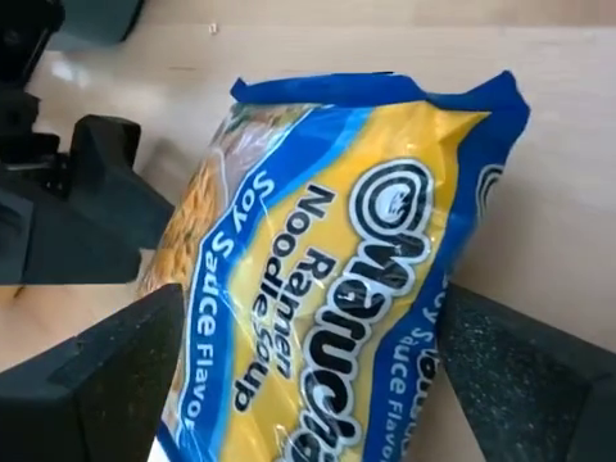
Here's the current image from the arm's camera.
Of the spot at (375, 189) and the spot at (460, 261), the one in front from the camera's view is the spot at (375, 189).
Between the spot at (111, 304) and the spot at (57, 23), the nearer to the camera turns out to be the spot at (57, 23).
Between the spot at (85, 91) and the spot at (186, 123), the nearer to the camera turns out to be the spot at (186, 123).
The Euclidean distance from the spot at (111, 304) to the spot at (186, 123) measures 4.7 in.
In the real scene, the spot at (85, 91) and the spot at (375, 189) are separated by 13.4 in, point to point.
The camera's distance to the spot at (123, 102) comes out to 11.4 in.
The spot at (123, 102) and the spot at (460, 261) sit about 10.3 in from each other.
